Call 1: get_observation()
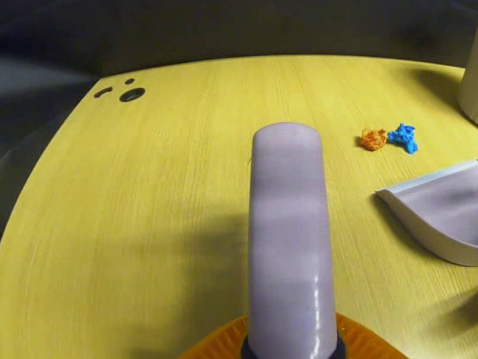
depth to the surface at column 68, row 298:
25 centimeters.
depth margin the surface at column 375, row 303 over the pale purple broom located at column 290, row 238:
9 centimeters.
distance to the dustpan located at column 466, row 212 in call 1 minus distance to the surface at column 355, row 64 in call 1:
-28 centimeters.
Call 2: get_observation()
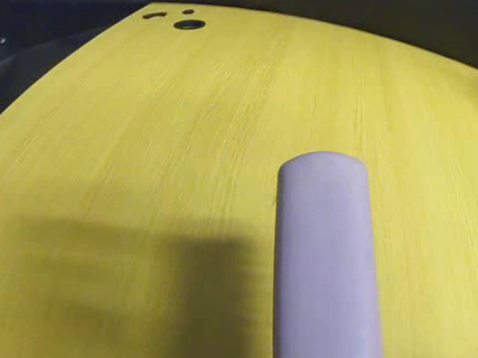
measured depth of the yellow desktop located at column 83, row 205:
29 centimeters.
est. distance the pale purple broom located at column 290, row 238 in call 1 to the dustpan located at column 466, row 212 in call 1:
28 centimeters.
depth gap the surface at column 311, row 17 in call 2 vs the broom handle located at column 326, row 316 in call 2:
55 centimeters.
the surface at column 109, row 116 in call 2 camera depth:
39 centimeters.
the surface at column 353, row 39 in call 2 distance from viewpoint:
60 centimeters.
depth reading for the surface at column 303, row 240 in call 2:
12 centimeters.
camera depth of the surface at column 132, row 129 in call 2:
37 centimeters.
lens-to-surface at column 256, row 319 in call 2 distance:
23 centimeters.
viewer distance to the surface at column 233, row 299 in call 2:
24 centimeters.
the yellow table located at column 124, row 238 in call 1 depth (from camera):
29 centimeters.
